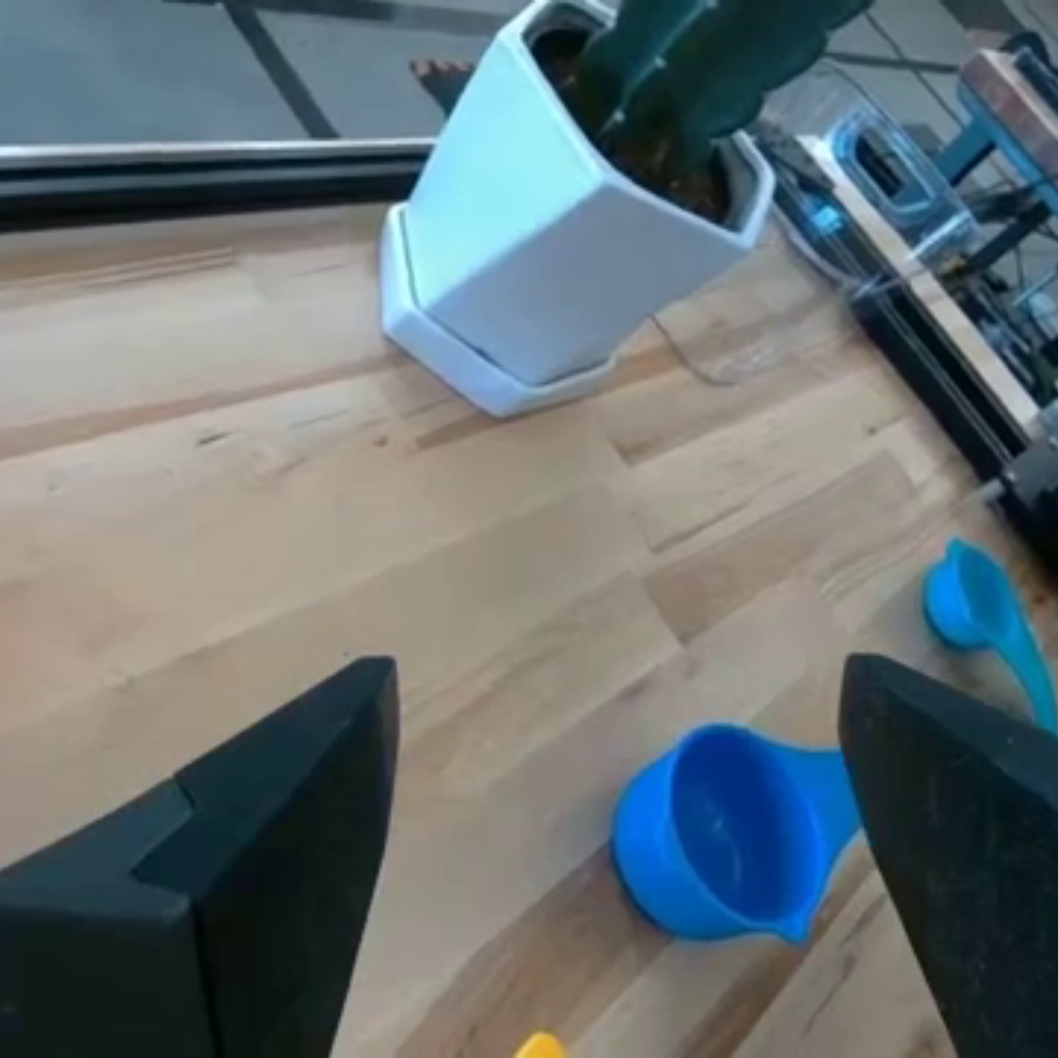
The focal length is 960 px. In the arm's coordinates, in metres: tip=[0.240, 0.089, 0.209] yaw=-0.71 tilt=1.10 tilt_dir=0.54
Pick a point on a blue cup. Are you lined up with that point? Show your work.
Blue cup: at (736, 812)
Going straight down, the gripper lands at: (160, 1031)
Offset right in the picture ≈ 0.204 m
Offset up in the picture ≈ 0.099 m
Picture right, in the arm's axes = (cos(yaw), sin(yaw)) = (cos(-0.71), sin(-0.71)) = (0.758, -0.652)
Picture up, in the arm's axes = (-sin(yaw), cos(yaw)) = (0.652, 0.758)
Move = offset right · picture right + offset up · picture up = 0.204 · (0.758, -0.652) + 0.099 · (0.652, 0.758) = (0.219, -0.058) m
Target = tip + move = (0.240, 0.089) + (0.219, -0.058) = (0.459, 0.031) m
Distance to move = √(0.219² + (-0.058)²) = 0.227 m
Lined up (within 0.02 m)? 0.227 ≥ 0.02, so no
